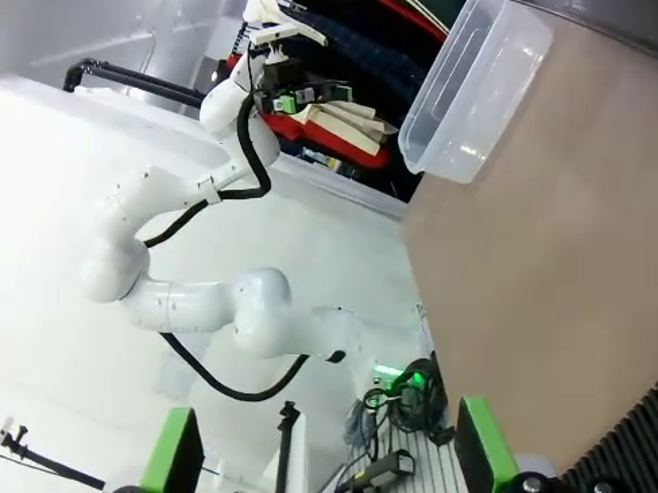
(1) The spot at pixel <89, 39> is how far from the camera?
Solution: approx. 2.644m
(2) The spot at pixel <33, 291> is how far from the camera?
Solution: approx. 2.197m
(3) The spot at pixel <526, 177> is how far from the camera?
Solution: approx. 0.610m
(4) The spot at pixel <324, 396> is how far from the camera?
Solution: approx. 2.334m
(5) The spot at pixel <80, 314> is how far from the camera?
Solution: approx. 2.247m
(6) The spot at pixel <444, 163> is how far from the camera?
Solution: approx. 0.734m
